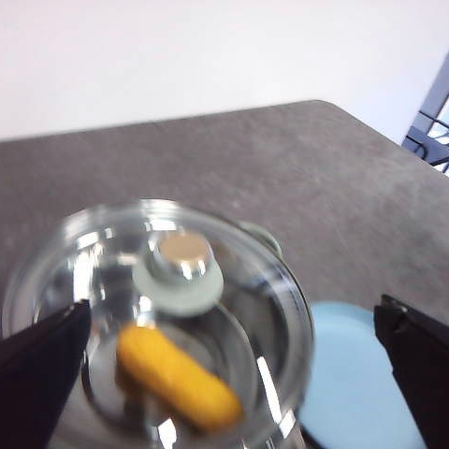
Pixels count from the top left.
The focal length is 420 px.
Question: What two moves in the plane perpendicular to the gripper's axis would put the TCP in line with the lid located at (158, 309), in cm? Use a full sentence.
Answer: The sideways and vertical offset from the gripper's axis to the lid located at (158, 309) is 6 cm to the left and 10 cm down.

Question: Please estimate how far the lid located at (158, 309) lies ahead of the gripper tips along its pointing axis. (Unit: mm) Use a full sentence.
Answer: Moving straight along its axis, the tool tip reaches the level of the lid located at (158, 309) after 170 mm.

